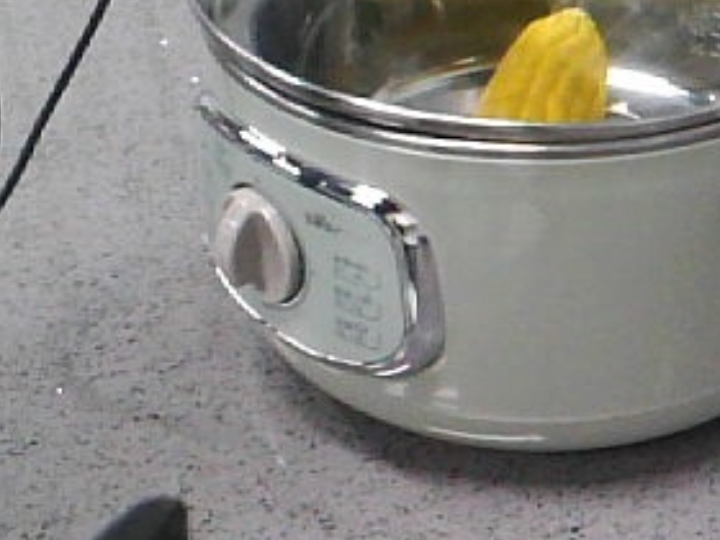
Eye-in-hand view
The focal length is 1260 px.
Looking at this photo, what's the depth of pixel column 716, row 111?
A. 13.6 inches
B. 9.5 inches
A
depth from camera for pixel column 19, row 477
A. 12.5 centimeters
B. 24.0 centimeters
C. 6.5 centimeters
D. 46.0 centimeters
D
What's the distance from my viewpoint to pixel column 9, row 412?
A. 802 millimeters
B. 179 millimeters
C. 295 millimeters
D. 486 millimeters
D
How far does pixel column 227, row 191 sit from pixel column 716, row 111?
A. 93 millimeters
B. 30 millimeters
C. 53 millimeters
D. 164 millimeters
D
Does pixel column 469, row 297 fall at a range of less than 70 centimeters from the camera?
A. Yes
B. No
A
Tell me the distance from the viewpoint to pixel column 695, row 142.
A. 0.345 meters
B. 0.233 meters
A
